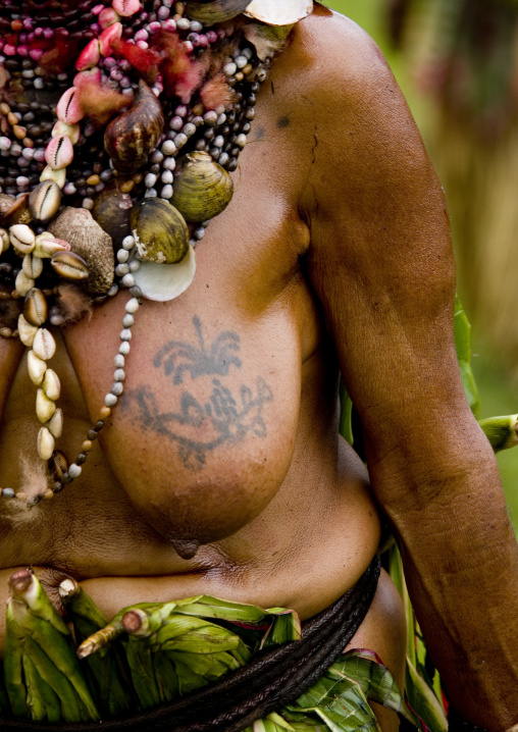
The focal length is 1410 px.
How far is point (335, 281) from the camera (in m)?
1.025
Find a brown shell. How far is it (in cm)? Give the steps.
Pixel: (135, 132)
Edges: (118, 171), (152, 92)
Size in pixels = sqrt((152 - 118)**2 + (171 - 92)**2) = 86 px
True size ~ 5.6 cm
Depth = focal length * true size / size in pixels = 1410 * 5.6 / 86 = 91.8 cm
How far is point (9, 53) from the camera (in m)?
0.929
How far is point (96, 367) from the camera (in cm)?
94.4
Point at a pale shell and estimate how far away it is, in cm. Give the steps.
Pixel: (88, 246)
Edges: (65, 208), (110, 286)
Size in pixels = sqrt((110 - 65)**2 + (286 - 208)**2) = 90 px
True size ~ 5.9 cm
Depth = focal length * true size / size in pixels = 1410 * 5.9 / 90 = 92.4 cm
